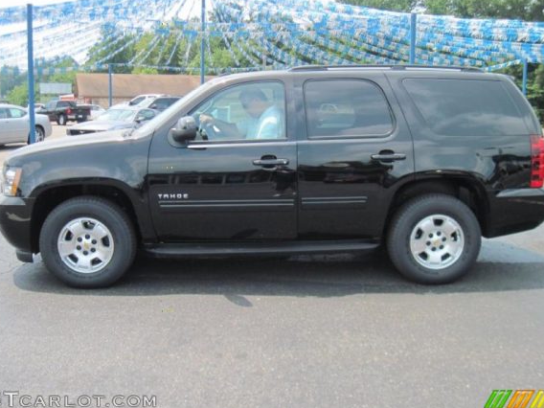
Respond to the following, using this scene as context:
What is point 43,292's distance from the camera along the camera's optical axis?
197 inches

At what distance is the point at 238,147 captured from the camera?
496 centimetres

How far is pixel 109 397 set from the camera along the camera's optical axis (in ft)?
10.6

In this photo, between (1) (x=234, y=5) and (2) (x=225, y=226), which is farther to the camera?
(1) (x=234, y=5)

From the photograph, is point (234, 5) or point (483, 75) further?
point (234, 5)

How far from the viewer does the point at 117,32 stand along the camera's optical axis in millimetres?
22923

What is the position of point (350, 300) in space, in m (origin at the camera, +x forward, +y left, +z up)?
(4.85, -0.66, -0.81)

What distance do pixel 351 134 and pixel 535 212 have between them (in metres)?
1.84

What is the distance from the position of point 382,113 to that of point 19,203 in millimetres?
3247

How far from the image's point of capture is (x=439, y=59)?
19.0 m

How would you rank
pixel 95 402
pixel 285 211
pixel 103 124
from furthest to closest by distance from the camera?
pixel 103 124
pixel 285 211
pixel 95 402

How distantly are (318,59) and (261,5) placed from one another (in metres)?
3.23

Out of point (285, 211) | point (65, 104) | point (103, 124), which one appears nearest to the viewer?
point (285, 211)

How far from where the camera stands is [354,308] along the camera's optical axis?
464 centimetres

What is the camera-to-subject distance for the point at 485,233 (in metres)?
5.36

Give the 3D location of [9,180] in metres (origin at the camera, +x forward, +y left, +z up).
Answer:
(5.02, 2.28, 0.20)

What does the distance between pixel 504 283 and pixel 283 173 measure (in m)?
2.31

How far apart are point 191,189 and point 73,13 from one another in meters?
14.9

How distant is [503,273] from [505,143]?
1333 millimetres

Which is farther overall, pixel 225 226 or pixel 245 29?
pixel 245 29

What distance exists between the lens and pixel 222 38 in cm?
2203

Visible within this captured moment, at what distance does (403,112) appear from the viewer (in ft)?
16.9

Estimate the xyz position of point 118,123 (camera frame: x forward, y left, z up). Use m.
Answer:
(16.42, 4.36, 2.30)
